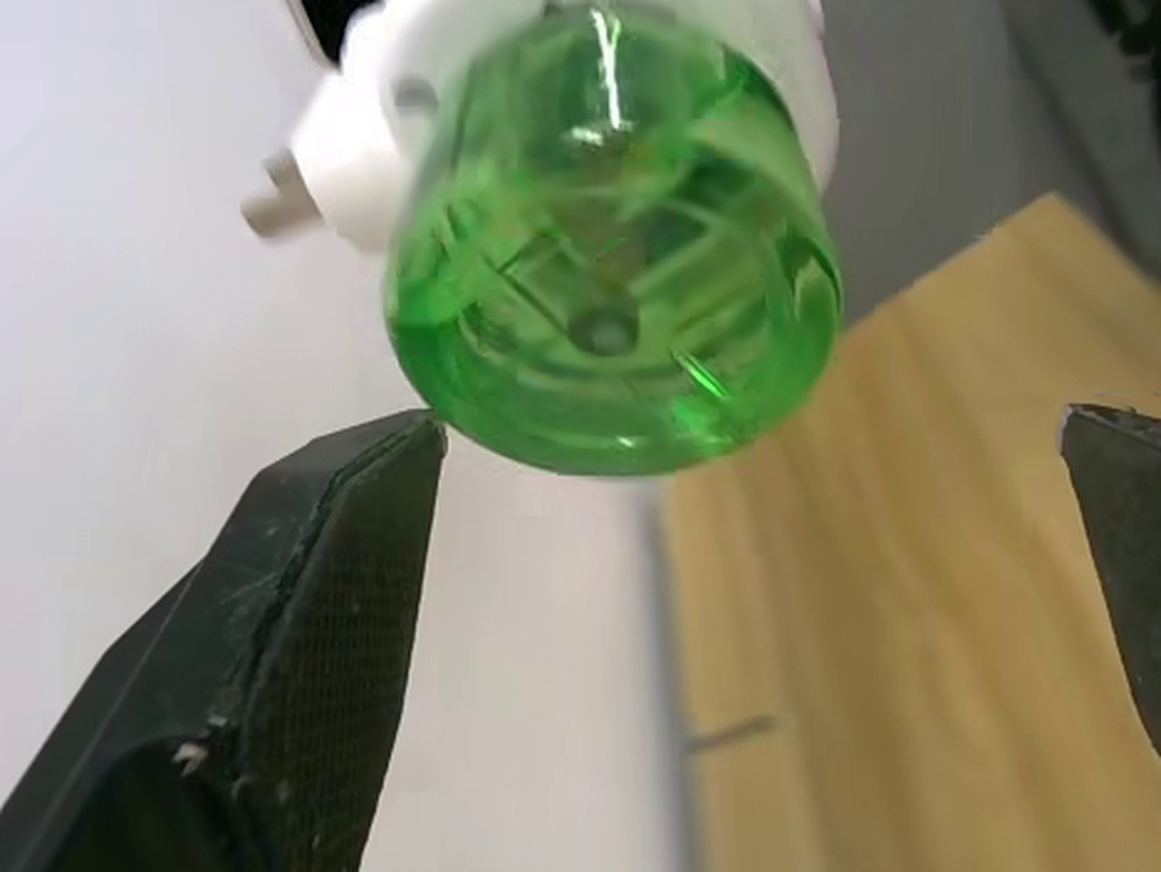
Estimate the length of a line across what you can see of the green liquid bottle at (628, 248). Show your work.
Actual span ≈ 4.9 cm
Edges: (555, 470), (700, 35)
Apparent span = sqrt((700 - 555)^2 + (470 - 35)^2) = 459 px
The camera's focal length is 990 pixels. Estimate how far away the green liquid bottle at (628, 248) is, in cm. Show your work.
Distance from the camera = focal length * actual span / apparent span = 990 * 4.9 / 459 = 10.6 cm
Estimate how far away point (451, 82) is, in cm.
11.5
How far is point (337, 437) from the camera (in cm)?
9.8
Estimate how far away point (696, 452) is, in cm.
11.0
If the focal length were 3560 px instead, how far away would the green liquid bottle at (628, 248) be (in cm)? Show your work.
Distance from the camera = focal length * actual span / apparent span = 3560 * 4.9 / 459 = 38.0 cm
